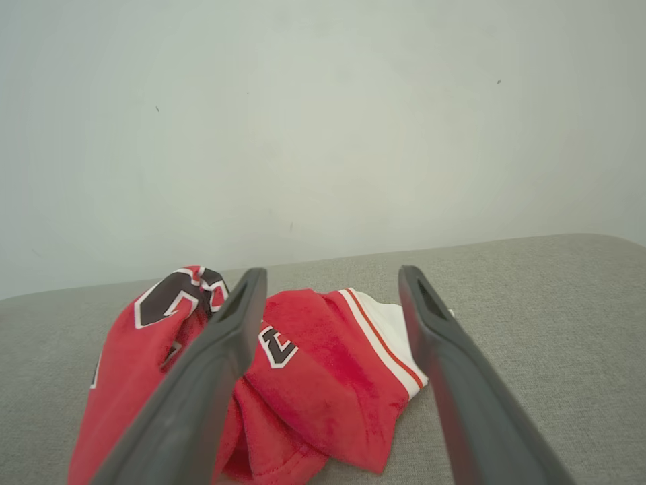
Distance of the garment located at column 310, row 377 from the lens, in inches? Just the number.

7.9

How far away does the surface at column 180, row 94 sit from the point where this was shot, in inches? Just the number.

22.8

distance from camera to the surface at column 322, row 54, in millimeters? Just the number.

531

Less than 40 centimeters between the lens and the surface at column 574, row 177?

no

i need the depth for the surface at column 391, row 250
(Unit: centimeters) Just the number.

65.2

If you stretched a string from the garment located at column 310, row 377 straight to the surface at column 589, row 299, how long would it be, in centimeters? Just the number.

28.2

